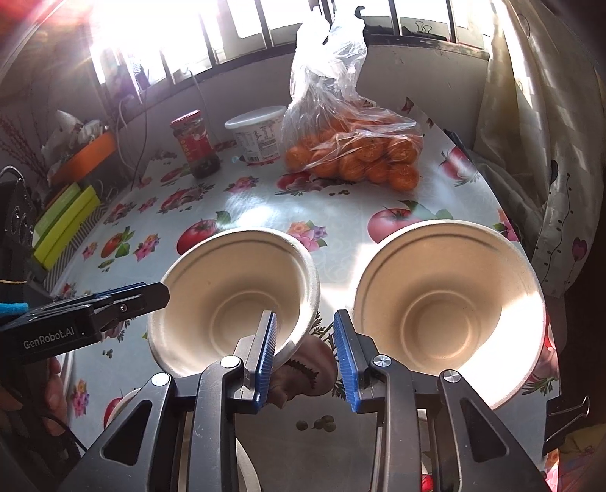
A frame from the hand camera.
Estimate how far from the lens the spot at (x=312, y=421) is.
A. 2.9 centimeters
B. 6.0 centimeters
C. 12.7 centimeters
C.
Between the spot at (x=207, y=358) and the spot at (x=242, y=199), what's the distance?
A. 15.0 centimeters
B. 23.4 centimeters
B.
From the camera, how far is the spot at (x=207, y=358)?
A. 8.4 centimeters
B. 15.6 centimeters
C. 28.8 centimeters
B.
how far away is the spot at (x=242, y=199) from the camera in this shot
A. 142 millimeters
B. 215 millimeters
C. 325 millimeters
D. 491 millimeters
C.
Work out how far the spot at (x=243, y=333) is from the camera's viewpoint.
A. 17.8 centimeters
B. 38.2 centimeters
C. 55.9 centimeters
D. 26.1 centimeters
A.
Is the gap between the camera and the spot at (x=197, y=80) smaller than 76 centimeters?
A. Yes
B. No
A.
